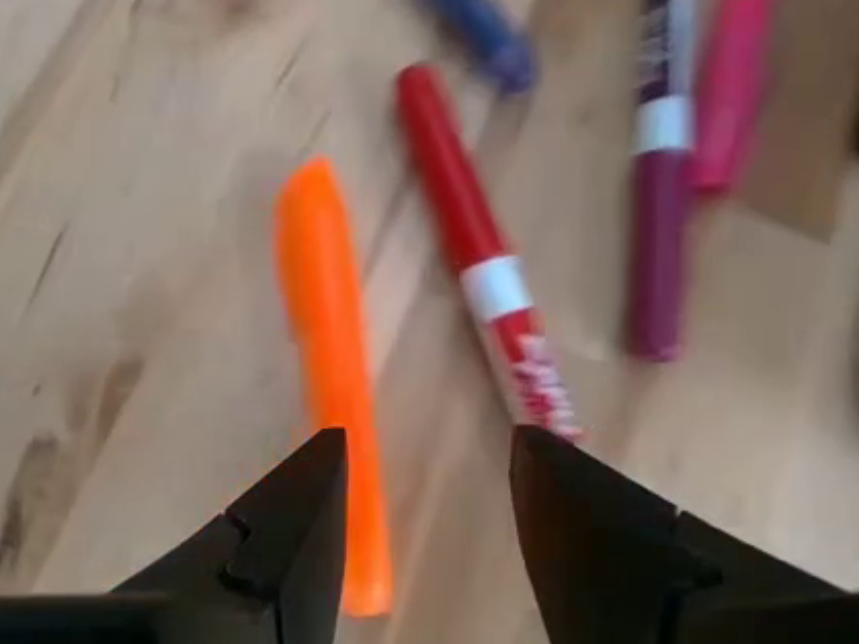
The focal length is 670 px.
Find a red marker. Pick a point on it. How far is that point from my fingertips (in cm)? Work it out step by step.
Where the fingertips would meet: pixel (440, 454), depth ≈ 10.9 cm
Red marker: pixel (486, 267), depth ≈ 13.4 cm
Ahead = object depth - fingertip depth = 13.4 - 10.9 = 2.5 cm
Right of the fingertips ≈ 1.2 cm
Down from the fingertips ≈ -3.3 cm
Total distance = √(ahead² + right² + down²) = √(2.5² + 1.2² + (-3.3)²) = 4.3 cm
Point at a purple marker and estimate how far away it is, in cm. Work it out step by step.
Position in the image: (663, 136)
Edge pixels: (634, 164), (689, 165)
Span in the image = √((689 - 634)² + (165 - 164)²) = 55 px
Actual span ≈ 1.1 cm
Depth = focal length · actual span / span in the image = 670 · 1.1 / 55 = 13.4 cm
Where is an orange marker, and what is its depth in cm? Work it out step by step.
Position in the image: (316, 265)
Edge pixels: (300, 168), (376, 613)
Span in the image = √((376 - 300)² + (613 - 168)²) = 451 px
Actual span ≈ 8.9 cm
Depth = focal length · actual span / span in the image = 670 · 8.9 / 451 = 13.2 cm
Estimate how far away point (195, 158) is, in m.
0.142
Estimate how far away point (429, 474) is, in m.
0.133
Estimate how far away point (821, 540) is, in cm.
13.9
